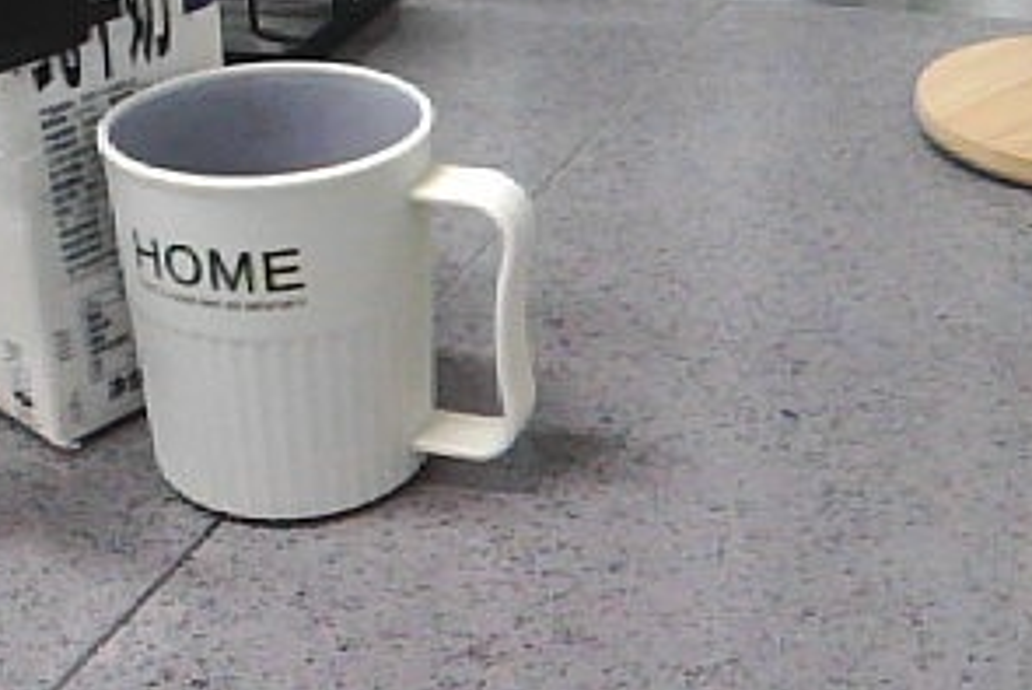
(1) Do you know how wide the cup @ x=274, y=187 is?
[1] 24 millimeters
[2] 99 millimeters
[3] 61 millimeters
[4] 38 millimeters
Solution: [2] 99 millimeters
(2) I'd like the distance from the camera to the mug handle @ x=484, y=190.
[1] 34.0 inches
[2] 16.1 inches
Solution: [2] 16.1 inches
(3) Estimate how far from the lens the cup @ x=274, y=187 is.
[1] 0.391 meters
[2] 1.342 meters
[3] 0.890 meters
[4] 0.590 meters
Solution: [1] 0.391 meters
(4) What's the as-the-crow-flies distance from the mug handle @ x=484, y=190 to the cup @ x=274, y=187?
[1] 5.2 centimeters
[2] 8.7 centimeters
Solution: [1] 5.2 centimeters
